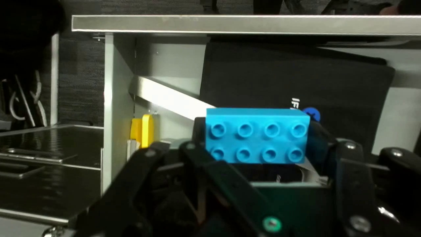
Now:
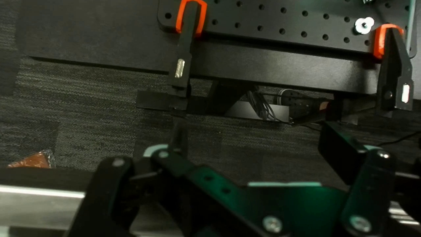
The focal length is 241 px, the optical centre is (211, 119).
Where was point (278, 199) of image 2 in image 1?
on the gripper
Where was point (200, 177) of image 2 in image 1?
on the gripper
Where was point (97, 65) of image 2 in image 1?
out of view
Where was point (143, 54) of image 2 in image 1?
out of view
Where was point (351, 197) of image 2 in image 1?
on the gripper
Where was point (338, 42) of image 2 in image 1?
out of view
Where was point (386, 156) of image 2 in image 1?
on the gripper
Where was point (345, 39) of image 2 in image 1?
out of view
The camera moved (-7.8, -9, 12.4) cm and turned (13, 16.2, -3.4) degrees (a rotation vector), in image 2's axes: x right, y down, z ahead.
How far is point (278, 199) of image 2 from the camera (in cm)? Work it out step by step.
Same point in image 1: it moves with the camera, so can't triangulate
Estimated depth ≈ 8.8 cm
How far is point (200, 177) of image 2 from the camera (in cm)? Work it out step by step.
Same point in image 1: it moves with the camera, so can't triangulate
Estimated depth ≈ 9.0 cm
